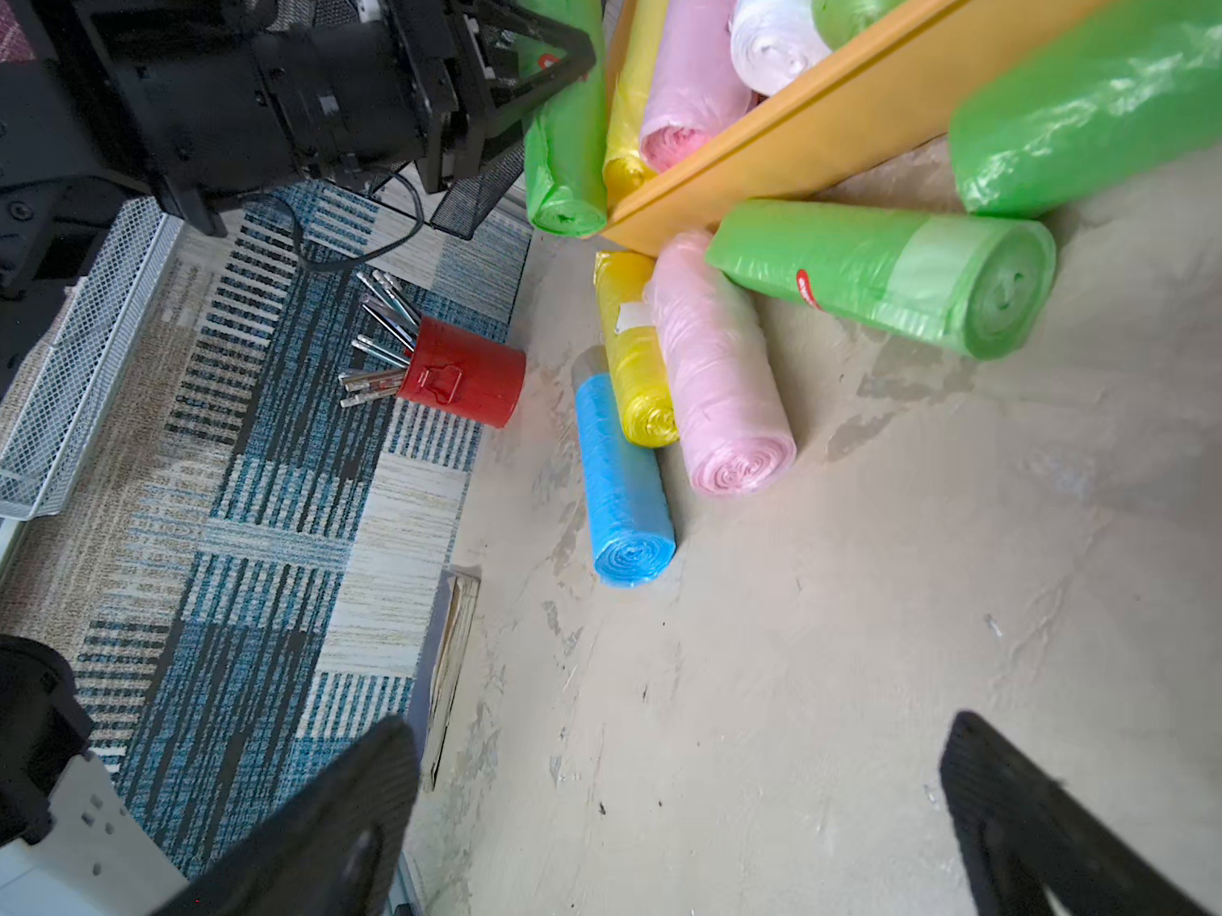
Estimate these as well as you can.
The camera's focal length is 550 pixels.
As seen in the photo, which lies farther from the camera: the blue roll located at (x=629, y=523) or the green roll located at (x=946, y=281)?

The blue roll.

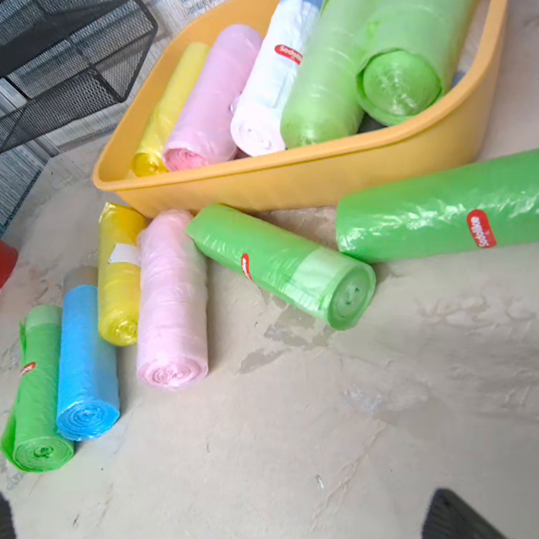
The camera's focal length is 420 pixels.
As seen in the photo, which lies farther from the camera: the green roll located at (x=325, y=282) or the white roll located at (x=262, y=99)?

The white roll.

